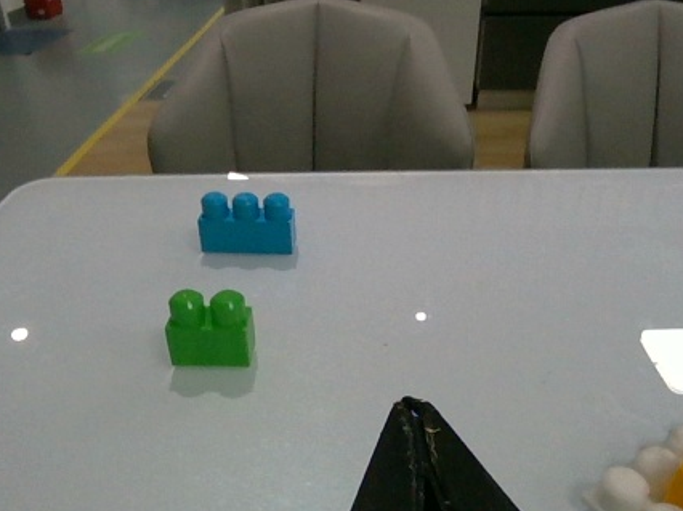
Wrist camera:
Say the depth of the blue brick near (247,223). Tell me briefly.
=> Roughly 64.8 cm.
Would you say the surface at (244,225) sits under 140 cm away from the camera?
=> Yes.
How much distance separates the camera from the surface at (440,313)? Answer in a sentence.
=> The depth is 58.1 cm.
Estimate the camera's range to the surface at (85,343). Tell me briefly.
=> 54.6 cm.
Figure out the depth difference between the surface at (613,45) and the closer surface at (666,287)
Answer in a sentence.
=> The surface at (613,45) is 36.9 cm farther back.
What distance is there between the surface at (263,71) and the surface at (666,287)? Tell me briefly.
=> Around 65.6 cm, point to point.
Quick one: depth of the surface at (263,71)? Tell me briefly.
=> 99.1 cm, roughly.
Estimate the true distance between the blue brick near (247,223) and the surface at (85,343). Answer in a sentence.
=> My estimate is 19.4 cm.
